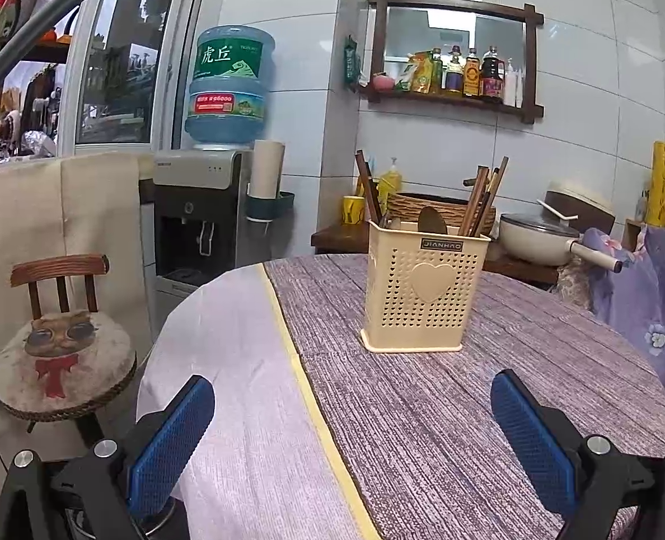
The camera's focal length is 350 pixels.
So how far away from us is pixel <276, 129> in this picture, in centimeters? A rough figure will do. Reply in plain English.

About 110 centimeters.

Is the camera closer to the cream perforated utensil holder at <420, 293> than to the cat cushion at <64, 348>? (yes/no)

yes

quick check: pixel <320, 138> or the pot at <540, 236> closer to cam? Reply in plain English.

The pot at <540, 236>, by the look of it.

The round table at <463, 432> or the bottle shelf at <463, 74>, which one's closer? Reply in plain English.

Pretty sure it's the round table.

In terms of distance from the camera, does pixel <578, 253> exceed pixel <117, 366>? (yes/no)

yes

